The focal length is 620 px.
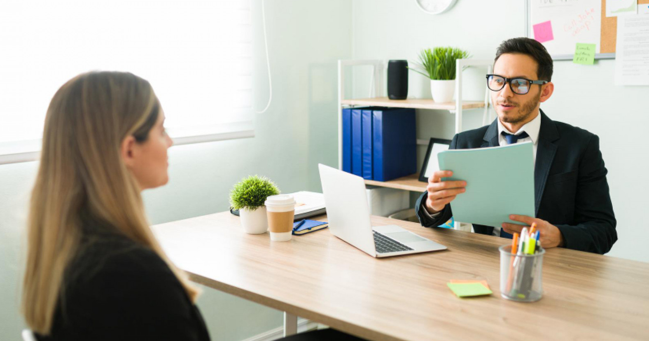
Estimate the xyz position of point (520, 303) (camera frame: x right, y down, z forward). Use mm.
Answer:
(427, 290, 1363)

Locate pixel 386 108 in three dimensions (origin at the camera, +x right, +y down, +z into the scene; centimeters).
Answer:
(31, -31, 309)

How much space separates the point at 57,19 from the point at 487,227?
1.71m

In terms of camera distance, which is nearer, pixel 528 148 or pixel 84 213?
pixel 84 213

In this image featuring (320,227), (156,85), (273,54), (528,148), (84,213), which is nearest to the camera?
(84,213)

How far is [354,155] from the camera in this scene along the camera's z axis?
10.1 feet

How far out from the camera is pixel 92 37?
7.72 ft

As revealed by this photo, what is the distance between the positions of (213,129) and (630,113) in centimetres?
177

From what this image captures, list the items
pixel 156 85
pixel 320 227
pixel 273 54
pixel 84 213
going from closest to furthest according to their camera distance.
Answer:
pixel 84 213, pixel 320 227, pixel 156 85, pixel 273 54

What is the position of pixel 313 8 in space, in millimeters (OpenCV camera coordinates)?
(-55, -846, 3237)

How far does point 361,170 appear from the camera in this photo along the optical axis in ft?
10.00

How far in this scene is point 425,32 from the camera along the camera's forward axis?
3139 millimetres

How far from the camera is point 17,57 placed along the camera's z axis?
2.16 metres

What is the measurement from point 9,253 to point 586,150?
2047 mm

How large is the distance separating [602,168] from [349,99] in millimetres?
1334

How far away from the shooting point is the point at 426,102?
285 cm

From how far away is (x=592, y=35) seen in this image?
2590 mm

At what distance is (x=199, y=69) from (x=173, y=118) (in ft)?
0.84

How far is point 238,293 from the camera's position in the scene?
4.94 ft

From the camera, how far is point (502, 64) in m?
2.11

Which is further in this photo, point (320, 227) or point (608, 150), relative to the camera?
point (608, 150)

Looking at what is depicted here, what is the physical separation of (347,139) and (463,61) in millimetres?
729

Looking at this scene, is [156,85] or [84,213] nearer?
[84,213]
